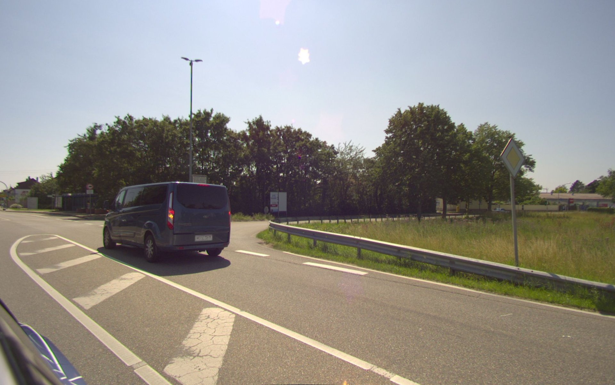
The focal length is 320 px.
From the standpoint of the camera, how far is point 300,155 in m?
48.3

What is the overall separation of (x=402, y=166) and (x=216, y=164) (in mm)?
22840

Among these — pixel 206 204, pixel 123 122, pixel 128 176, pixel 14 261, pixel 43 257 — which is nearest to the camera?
pixel 206 204

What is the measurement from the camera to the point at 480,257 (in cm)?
1269

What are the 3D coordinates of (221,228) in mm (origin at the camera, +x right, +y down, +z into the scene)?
(-1791, 795, 7022)

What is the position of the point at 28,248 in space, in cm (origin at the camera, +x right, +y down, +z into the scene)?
(-860, 174, 1001)

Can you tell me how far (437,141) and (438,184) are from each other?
5.08 metres

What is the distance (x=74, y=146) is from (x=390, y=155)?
4314 centimetres

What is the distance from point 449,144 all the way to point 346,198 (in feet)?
61.6

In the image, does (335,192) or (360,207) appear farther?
(360,207)

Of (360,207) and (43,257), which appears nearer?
(43,257)

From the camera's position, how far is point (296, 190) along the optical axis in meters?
44.7

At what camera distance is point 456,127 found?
144 ft

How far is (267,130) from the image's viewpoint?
40.2 meters

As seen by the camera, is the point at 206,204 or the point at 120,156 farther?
the point at 120,156

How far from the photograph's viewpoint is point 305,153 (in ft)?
142

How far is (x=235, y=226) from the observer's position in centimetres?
728

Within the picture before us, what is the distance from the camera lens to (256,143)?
3849 centimetres

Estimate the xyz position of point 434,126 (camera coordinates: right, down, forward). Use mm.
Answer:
(15421, -7333, 37315)

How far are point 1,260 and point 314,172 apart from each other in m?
37.3

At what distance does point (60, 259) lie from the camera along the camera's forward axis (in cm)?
814

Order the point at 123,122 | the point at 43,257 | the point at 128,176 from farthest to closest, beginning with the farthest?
the point at 123,122 > the point at 128,176 > the point at 43,257

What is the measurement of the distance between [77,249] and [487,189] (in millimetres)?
57490
